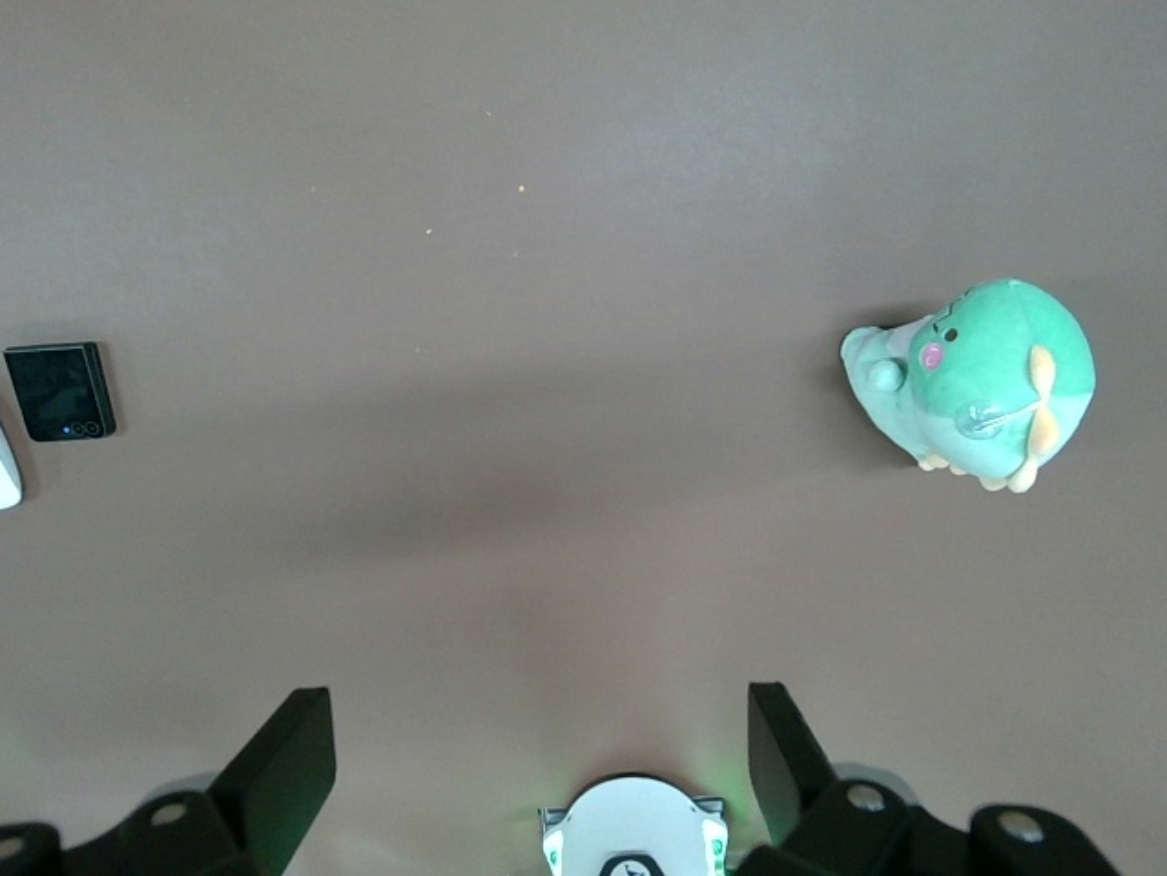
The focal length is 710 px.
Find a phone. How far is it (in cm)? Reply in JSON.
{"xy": [61, 393], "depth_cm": 60.1}
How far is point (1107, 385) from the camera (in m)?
0.584
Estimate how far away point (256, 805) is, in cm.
11.5
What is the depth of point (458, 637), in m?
0.668
